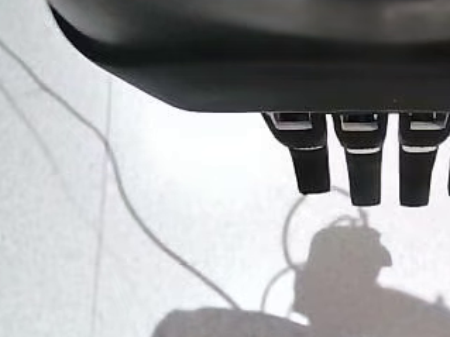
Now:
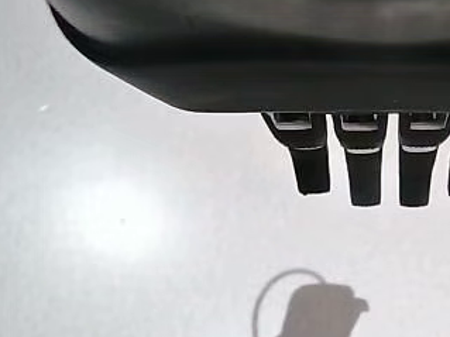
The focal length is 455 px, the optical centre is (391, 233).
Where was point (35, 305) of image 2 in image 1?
[150, 184]
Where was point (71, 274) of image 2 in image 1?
[187, 160]
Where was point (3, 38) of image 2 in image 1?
out of view
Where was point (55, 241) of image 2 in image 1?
[177, 123]
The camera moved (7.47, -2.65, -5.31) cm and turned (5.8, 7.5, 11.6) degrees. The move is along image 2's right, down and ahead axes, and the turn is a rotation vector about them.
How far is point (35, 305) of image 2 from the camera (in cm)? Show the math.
In image 1: (150, 184)
Lens distortion: small
Corrected for the turn = (150, 184) rotated by (-5.8, -7.5, -11.6) degrees = (67, 288)
Shift in x = 67 - 35 = 32 px
Pixels from centre = 67 - 391 = -324 px
Depth = (focal length · move right - pixels from centre · move ahead) / shift = (455 · 7.47 - (-324) · (-5.31)) / 32 = (3398.85 - 1720.44) / 32 = 1678.41 / 32 = 52.5 cm
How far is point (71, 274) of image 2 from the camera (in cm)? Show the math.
In image 1: (187, 160)
Lens distortion: small
Corrected for the turn = (187, 160) rotated by (-5.8, -7.5, -11.6) degrees = (106, 254)
Shift in x = 106 - 71 = 35 px
Pixels from centre = 106 - 391 = -285 px
Depth = (focal length · move right - pixels from centre · move ahead) / shift = (455 · 7.47 - (-285) · (-5.31)) / 35 = (3398.85 - 1513.35) / 35 = 1885.5 / 35 = 53.9 cm
